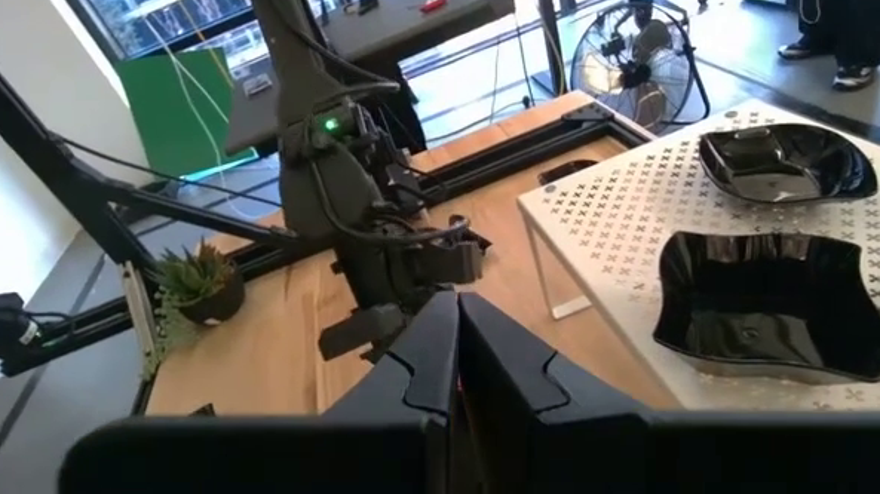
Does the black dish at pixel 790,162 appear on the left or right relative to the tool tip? Right, as far as I can tell.
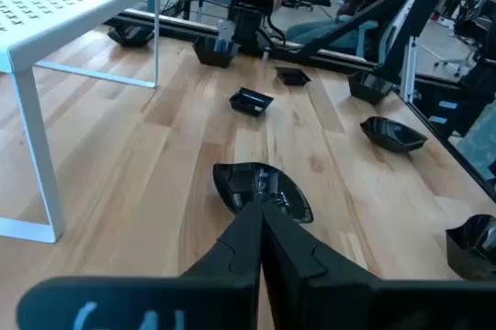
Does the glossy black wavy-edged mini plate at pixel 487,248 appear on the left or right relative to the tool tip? Right, as far as I can tell.
